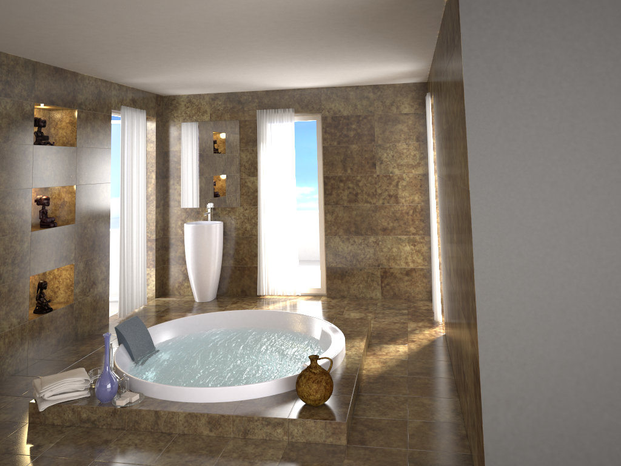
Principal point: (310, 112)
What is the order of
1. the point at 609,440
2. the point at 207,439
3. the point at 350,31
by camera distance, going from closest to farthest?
the point at 609,440 < the point at 207,439 < the point at 350,31

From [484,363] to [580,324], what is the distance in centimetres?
43

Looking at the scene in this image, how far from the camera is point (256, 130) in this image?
651 cm

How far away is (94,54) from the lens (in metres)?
4.28

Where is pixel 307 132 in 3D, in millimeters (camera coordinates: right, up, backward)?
(-116, -854, -22186)

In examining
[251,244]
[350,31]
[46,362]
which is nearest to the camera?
[350,31]

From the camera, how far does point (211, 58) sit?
4.55 m

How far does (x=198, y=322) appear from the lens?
4.79 metres

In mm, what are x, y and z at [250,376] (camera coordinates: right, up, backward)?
(-427, -1869, -3710)

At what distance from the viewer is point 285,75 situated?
550cm

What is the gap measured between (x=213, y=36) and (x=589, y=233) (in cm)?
267

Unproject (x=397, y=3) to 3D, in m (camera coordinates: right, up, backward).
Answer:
(0.52, 0.65, -3.11)

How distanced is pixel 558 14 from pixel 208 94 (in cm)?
496

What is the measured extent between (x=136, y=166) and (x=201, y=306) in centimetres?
174

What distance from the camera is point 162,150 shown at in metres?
6.70

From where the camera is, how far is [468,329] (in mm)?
2654

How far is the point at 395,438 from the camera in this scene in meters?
2.98

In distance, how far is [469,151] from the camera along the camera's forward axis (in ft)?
7.73

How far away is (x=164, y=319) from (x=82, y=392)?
1.71 meters

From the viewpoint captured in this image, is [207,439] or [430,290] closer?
[207,439]

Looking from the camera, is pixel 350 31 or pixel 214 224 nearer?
pixel 350 31

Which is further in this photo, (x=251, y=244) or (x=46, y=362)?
(x=251, y=244)

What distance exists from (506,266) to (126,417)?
2.45 meters
